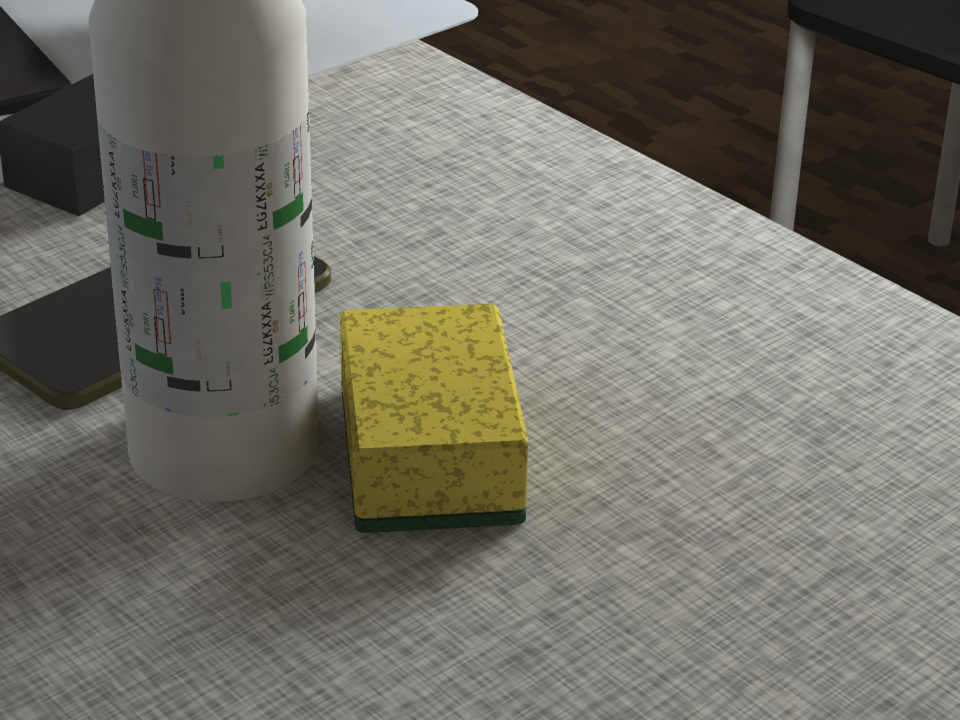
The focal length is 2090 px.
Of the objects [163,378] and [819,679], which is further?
[163,378]

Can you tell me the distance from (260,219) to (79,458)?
5.74 inches

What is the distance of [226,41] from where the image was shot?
706 millimetres

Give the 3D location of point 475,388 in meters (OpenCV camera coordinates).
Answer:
(-0.002, 0.011, 0.806)

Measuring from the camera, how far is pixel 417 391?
0.804 meters

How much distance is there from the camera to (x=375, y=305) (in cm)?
92.9

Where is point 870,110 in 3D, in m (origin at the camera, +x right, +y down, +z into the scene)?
(0.568, -0.363, 3.045)

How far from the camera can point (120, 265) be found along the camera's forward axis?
0.767m

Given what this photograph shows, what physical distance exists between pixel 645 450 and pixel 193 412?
18.3 centimetres

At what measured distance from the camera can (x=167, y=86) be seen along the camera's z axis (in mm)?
710

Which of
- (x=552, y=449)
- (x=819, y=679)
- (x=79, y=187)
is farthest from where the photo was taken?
(x=79, y=187)

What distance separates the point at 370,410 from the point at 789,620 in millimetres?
175

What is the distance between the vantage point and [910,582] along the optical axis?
0.774 m

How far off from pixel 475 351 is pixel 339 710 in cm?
17.5

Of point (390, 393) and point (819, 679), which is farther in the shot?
point (390, 393)

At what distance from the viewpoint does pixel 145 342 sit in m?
0.776

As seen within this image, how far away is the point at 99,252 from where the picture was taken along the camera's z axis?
0.963 meters

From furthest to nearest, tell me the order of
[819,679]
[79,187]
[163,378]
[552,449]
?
1. [79,187]
2. [552,449]
3. [163,378]
4. [819,679]

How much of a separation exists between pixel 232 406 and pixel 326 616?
0.294ft

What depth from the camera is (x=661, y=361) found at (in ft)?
2.936

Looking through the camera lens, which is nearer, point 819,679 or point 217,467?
point 819,679

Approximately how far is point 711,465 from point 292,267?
0.620ft

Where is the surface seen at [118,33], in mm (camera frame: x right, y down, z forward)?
(-123, -111, 711)
